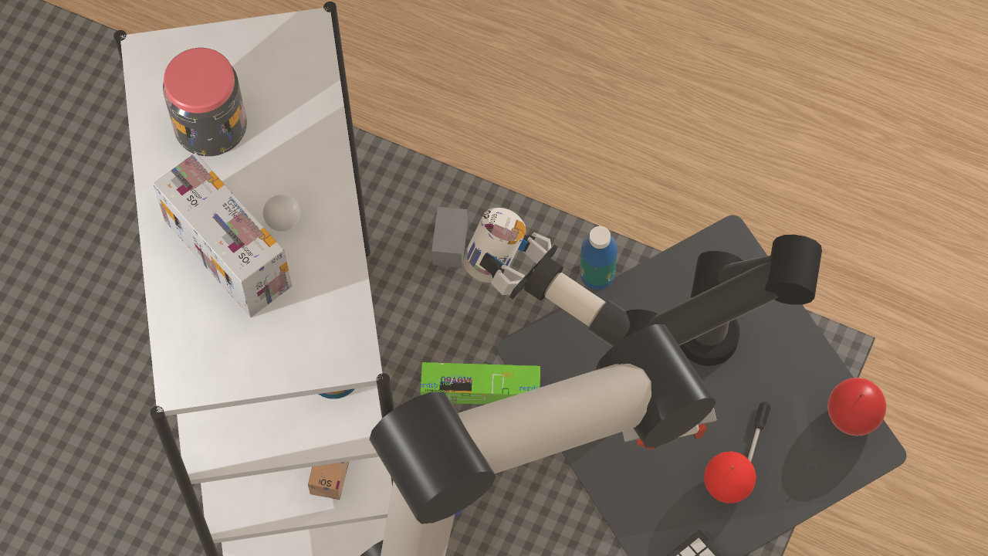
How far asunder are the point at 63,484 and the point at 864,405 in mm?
1141

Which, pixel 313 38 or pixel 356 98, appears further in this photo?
pixel 356 98

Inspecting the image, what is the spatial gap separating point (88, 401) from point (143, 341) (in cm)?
12.0

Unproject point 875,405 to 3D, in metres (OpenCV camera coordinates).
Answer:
(0.537, 0.180, 3.280)

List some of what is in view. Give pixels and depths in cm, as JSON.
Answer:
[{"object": "jar", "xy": [494, 241], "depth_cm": 321.3}, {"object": "bottle", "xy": [598, 259], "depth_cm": 335.0}]

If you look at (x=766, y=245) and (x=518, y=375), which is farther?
(x=766, y=245)

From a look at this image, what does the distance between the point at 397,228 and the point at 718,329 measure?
1.696ft

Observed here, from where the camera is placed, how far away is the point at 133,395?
3.378 metres

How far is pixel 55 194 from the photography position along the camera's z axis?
3.517 m

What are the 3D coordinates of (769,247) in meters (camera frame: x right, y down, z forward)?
(0.507, -0.056, 4.282)

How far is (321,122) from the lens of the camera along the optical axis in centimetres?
277.4

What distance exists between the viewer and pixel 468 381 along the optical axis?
333.2 centimetres

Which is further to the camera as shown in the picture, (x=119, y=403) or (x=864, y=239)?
(x=864, y=239)

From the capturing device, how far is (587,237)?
3.363 m

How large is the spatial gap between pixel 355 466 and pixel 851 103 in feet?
5.543

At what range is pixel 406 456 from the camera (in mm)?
2644

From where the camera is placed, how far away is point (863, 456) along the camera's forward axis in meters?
3.322

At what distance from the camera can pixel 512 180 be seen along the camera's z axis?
4.347 meters
